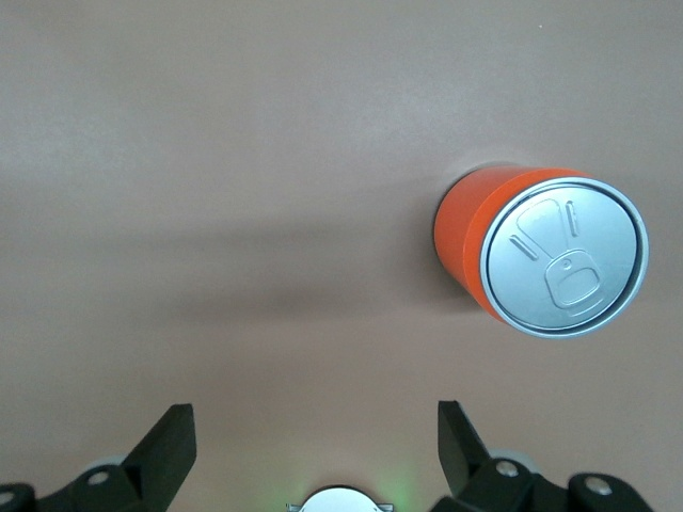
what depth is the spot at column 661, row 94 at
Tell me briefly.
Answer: The camera sees the spot at column 661, row 94 at a depth of 56.1 cm.
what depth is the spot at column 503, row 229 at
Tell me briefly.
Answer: The camera sees the spot at column 503, row 229 at a depth of 40.4 cm.
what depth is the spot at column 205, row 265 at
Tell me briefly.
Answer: The camera sees the spot at column 205, row 265 at a depth of 63.3 cm.
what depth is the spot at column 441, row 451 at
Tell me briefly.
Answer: The camera sees the spot at column 441, row 451 at a depth of 15.4 cm.
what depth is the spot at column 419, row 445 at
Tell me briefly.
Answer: The camera sees the spot at column 419, row 445 at a depth of 69.4 cm.
